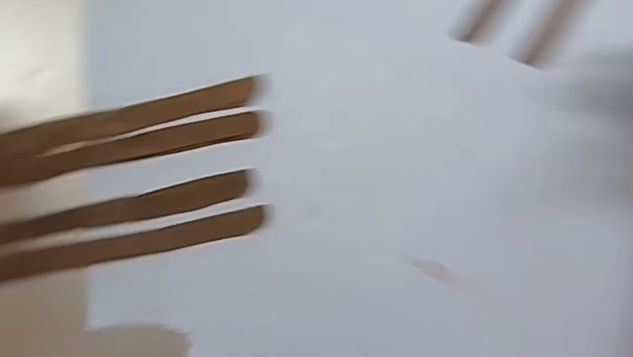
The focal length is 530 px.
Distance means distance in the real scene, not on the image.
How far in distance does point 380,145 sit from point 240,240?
0.435 feet

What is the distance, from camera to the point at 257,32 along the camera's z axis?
0.412 m

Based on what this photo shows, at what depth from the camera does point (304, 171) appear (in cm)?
41.7

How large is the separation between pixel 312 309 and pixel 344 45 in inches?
8.10

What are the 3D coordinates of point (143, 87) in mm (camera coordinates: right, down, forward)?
(-139, -73, 411)

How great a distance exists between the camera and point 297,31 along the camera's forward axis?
16.26 inches

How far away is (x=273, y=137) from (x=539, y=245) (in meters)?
0.212

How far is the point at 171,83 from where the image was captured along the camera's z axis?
0.413 m

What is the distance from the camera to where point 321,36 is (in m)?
0.415

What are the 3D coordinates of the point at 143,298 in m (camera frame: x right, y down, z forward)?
(-0.137, 0.095, 0.404)

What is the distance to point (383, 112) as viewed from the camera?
42.4 centimetres

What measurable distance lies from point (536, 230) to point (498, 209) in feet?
0.097

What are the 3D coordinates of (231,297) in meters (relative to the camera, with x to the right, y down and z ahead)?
(-0.066, 0.091, 0.403)

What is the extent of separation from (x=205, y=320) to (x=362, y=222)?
0.144 meters

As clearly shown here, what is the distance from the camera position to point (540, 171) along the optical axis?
1.361ft

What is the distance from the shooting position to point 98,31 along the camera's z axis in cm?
40.5

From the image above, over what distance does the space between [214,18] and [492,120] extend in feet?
0.742

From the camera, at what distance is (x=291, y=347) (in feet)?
1.345
